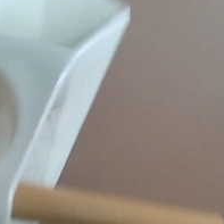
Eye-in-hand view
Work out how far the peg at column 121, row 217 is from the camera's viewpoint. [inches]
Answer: approximately 4.4 in
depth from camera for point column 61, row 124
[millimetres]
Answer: approximately 127 mm
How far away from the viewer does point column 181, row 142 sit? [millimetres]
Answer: approximately 535 mm
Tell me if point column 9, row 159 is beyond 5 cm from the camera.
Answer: yes
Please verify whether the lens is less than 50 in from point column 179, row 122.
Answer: yes
